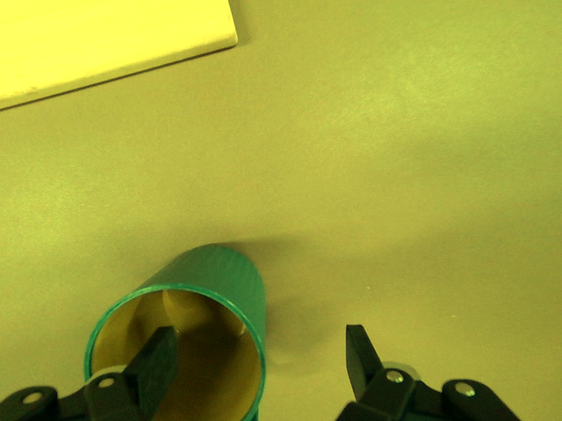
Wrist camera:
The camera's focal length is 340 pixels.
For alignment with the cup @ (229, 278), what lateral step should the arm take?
0.6 inches left
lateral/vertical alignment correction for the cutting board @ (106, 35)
3.8 inches left; 6.4 inches up
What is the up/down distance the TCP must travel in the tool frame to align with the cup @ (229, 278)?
1.0 inches up
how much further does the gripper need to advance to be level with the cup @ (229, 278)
about 0.5 inches
